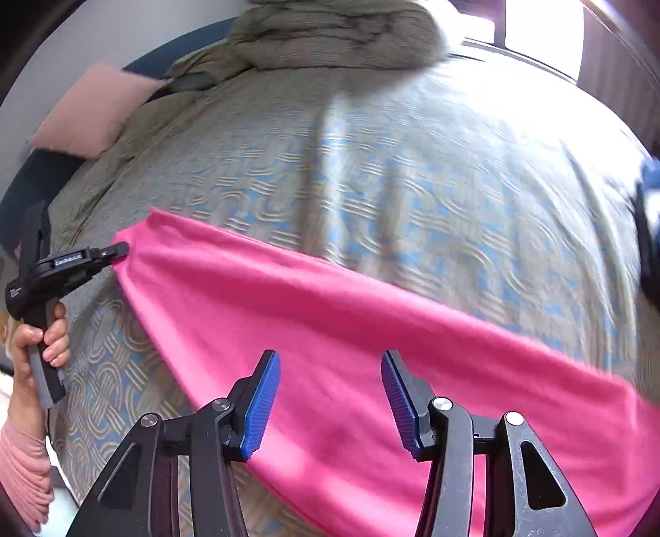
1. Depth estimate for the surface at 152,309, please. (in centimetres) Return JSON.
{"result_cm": 19.3}
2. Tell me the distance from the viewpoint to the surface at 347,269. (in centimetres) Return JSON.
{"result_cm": 17.9}
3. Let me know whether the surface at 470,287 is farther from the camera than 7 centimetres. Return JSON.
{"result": true}
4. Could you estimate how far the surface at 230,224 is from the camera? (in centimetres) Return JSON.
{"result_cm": 24.0}
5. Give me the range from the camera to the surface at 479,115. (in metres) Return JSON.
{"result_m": 0.272}
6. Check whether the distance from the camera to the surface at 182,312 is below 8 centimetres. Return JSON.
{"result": false}
